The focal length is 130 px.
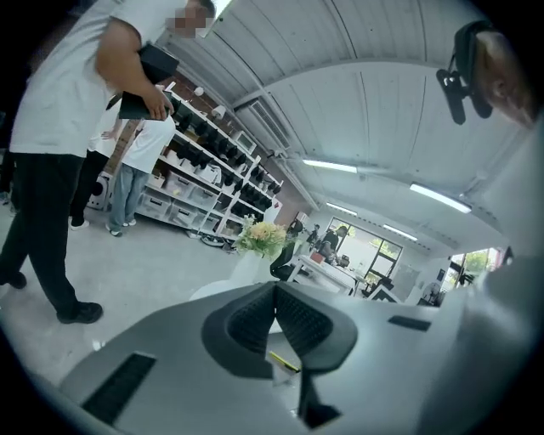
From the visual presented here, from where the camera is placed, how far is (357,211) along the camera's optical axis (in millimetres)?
3847

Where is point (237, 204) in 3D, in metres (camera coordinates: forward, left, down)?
(2.559, 0.692, -0.259)

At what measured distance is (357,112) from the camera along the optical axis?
1.31m

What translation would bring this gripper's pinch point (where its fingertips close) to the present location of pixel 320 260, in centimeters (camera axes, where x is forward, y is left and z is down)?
(132.0, -57.2, 46.7)

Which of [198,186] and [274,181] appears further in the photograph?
[274,181]

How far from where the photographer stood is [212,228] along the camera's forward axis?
234.1 centimetres

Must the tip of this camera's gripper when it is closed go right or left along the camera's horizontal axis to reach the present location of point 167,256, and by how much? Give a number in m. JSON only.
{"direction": "left", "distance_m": 1.267}

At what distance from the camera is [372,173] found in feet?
6.81

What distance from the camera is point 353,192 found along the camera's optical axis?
135.15 inches

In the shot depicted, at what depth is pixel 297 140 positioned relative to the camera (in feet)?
8.36

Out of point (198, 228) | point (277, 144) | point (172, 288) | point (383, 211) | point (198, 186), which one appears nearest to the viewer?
point (172, 288)

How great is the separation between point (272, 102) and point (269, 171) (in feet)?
6.27

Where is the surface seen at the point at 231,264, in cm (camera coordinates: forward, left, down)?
(200.0, 66.0, 79.4)

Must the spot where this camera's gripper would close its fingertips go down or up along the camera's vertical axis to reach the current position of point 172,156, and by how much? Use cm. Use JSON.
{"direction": "up", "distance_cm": 94.7}

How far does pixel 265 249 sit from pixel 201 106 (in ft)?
9.59

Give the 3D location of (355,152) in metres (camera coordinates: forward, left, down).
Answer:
(2.063, -1.632, -1.252)

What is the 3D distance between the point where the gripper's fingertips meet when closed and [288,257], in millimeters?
1654

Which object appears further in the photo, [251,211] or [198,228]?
[251,211]

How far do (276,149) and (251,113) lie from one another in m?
1.05

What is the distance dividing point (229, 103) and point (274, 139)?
128.0cm

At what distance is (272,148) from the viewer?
300.9 cm

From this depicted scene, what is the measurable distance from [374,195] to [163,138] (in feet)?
14.37

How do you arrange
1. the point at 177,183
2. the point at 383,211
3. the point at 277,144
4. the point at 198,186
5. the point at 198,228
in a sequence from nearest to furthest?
the point at 177,183, the point at 198,186, the point at 198,228, the point at 277,144, the point at 383,211

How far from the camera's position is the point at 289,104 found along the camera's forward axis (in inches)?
70.70

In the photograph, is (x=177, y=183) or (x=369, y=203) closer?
(x=177, y=183)

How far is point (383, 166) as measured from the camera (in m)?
1.89

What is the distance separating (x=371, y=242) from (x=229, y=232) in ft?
15.56
